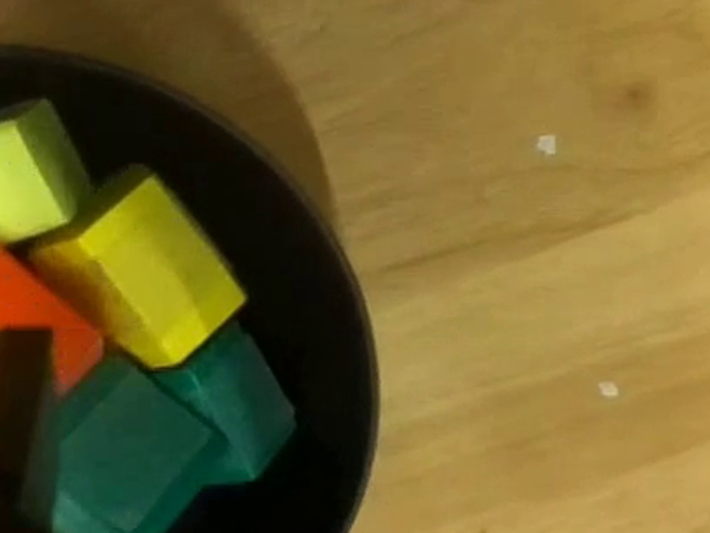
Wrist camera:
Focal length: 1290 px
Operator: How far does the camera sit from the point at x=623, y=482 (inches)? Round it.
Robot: Roughly 16 inches.
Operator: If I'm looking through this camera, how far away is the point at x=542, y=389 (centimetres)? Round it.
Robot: I'd estimate 38 centimetres.
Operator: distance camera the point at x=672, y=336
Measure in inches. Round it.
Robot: It's 15 inches away.
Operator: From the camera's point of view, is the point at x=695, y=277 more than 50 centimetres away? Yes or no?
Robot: No
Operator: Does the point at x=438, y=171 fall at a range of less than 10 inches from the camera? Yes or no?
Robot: No
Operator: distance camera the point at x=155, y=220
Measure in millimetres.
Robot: Looks like 299 millimetres.
